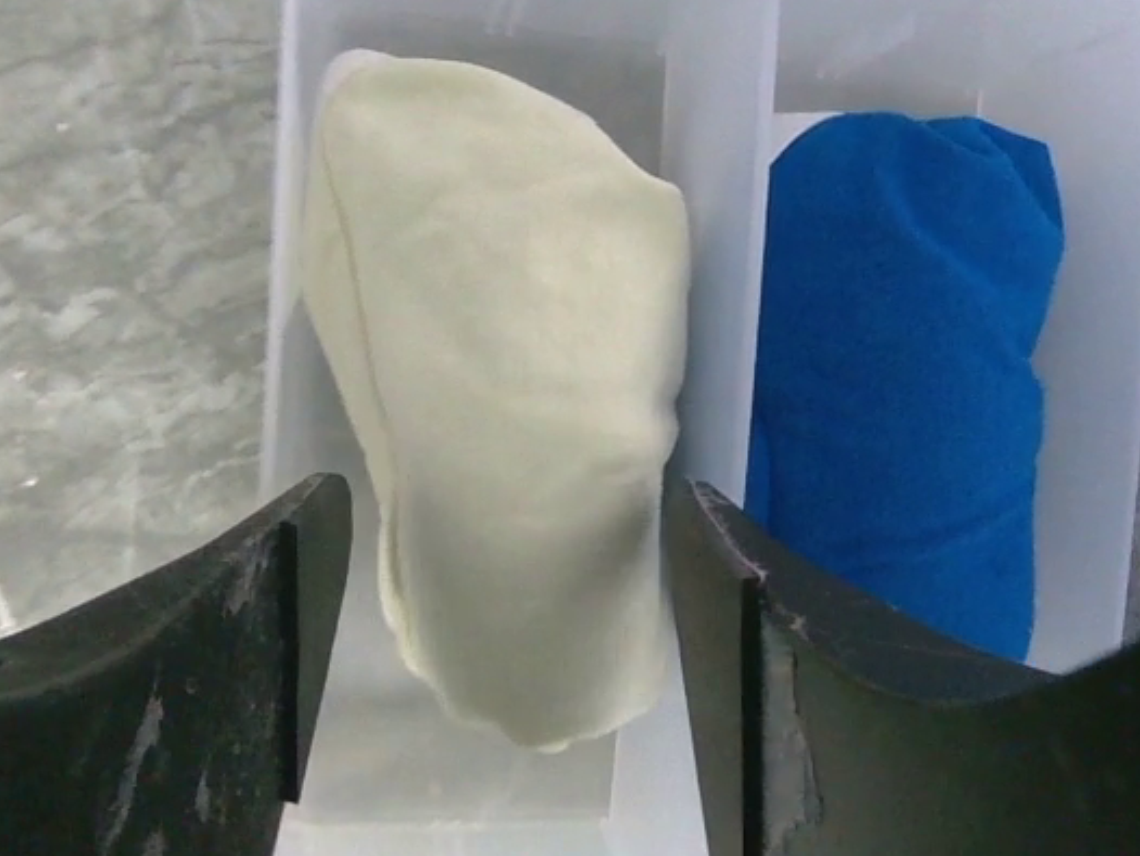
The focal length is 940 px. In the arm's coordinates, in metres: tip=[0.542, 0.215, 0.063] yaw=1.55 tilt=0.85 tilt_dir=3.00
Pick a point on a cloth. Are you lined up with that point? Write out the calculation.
Cloth: at (915, 226)
Where the gripper would land if it went straight down: (509, 497)
Gap right in the picture ~ 0.068 m
Gap up in the picture ~ 0.044 m
Picture right, in the arm's axes = (cos(yaw), sin(yaw)) = (cos(1.55), sin(1.55)) = (0.021, 1.000)
Picture up, in the arm's axes = (-sin(yaw), cos(yaw)) = (-1.000, 0.021)
Move = gap right * picture right + gap up * picture up = 0.068 * (0.021, 1.000) + 0.044 * (-1.000, 0.021) = (-0.043, 0.069) m
Goal = tip + move = (0.542, 0.215) + (-0.043, 0.069) = (0.499, 0.284) m
Length of the move = sqrt((-0.043)**2 + 0.069**2) = 0.081 m
Lined up (within 0.02 m)? 0.081 >= 0.02, so no
